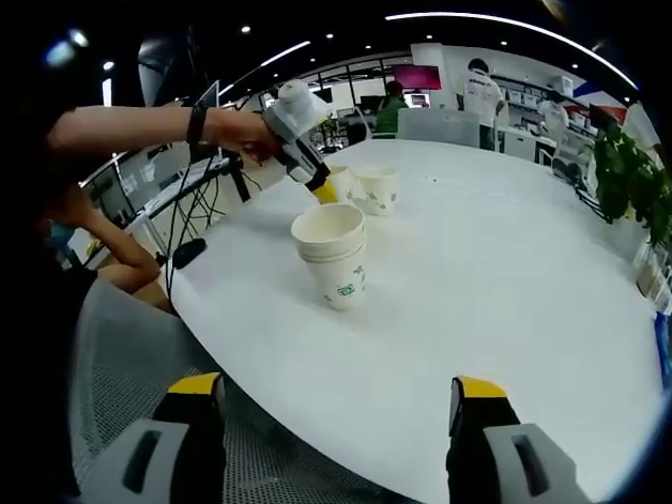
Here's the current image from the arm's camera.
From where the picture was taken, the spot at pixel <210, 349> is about 9.7 inches away.
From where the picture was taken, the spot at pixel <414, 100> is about 95.6 inches away.
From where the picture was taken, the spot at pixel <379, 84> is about 161.0 inches away.
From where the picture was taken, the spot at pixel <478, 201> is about 16.7 inches away.
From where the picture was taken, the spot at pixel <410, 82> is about 88.8 inches away.
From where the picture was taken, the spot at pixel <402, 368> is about 7.6 inches away.
